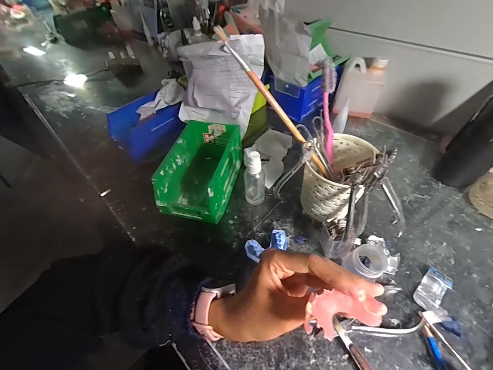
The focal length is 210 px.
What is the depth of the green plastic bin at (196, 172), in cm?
37.8
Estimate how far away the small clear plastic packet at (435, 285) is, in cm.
27.5
